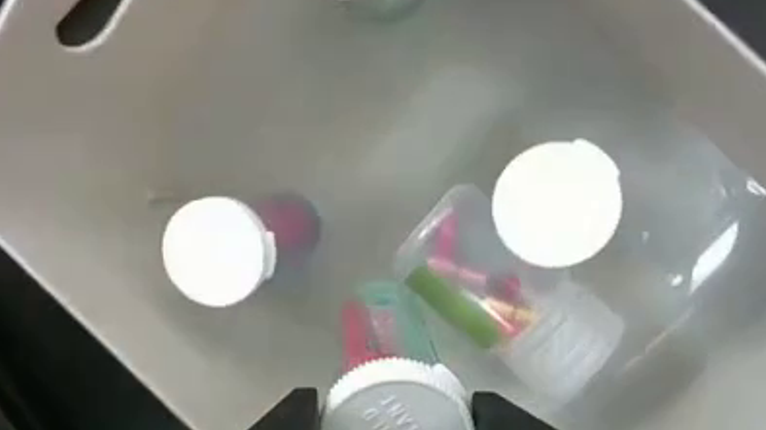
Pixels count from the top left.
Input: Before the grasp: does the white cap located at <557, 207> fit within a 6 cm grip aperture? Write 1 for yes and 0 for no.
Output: 1
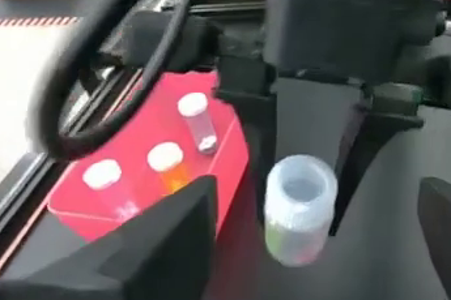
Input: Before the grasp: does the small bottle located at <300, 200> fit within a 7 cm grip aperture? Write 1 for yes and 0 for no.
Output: 1
